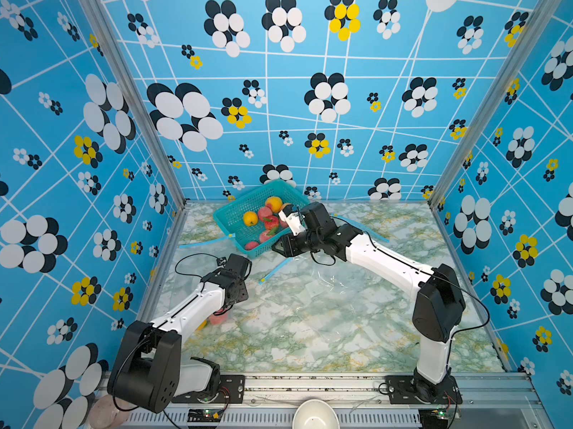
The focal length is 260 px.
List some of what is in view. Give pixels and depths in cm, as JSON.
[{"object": "teal plastic mesh basket", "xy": [231, 216], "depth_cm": 110.4}, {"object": "yellow round peach", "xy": [250, 218], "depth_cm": 110.2}, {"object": "yellow red peach top", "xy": [273, 203], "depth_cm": 114.2}]
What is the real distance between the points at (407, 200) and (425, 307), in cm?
89.0
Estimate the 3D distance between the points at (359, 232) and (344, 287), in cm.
35.4
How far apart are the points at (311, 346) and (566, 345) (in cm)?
66.1
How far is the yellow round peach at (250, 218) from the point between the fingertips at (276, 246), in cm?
31.3
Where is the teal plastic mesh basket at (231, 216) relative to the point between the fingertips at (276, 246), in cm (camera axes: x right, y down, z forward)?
-20.4, -10.4, 27.3
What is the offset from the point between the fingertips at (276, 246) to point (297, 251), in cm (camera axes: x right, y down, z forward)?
6.4, 0.6, -8.1
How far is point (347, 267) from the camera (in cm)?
100.3
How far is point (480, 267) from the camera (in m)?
0.96
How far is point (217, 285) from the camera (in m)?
0.62
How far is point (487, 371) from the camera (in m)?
0.78
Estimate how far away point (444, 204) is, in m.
1.20
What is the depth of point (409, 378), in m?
0.76
